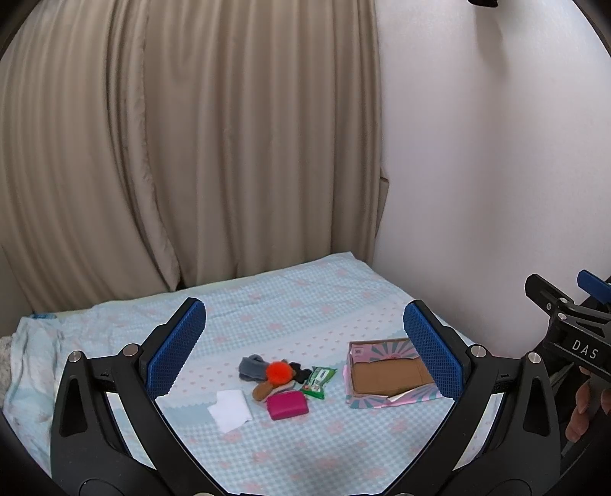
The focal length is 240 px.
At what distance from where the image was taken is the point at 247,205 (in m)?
1.00

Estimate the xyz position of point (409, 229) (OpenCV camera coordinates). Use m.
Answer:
(0.511, -0.044, 1.040)

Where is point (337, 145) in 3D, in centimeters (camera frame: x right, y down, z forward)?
(16.9, -46.1, 109.5)

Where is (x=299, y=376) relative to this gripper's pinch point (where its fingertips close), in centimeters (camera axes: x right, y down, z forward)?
(-0.9, 37.6, 48.5)

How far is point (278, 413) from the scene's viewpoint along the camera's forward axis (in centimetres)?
48.8

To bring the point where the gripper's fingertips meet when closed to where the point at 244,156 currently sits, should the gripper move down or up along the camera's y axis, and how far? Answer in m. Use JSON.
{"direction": "up", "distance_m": 0.374}

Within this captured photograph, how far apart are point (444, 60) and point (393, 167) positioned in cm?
60.1

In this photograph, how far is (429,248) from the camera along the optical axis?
0.94 m

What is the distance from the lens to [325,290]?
39.56 inches

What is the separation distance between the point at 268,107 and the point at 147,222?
70.8 centimetres

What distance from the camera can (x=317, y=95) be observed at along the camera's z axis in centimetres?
92.0

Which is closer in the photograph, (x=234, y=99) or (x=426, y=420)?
(x=426, y=420)

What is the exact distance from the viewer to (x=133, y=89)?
59.9 cm

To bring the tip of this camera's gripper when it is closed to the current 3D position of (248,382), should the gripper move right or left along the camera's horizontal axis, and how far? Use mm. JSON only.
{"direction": "left", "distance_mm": 167}

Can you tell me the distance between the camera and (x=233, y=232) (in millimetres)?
1075

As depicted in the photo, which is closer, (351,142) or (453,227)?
(453,227)

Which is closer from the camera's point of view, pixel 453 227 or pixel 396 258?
pixel 453 227

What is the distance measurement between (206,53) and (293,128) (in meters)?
0.51

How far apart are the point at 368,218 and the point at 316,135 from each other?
1.735 feet

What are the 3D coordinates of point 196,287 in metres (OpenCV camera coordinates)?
(-0.500, 0.234, 1.013)

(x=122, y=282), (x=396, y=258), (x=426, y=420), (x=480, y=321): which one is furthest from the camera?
(x=396, y=258)

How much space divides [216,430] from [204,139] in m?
1.00

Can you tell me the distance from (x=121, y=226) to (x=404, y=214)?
1310 mm

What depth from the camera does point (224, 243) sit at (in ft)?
3.48

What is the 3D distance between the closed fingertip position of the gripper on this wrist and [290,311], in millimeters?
825

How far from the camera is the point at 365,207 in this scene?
1236mm

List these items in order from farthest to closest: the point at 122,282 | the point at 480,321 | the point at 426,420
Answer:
the point at 122,282
the point at 480,321
the point at 426,420
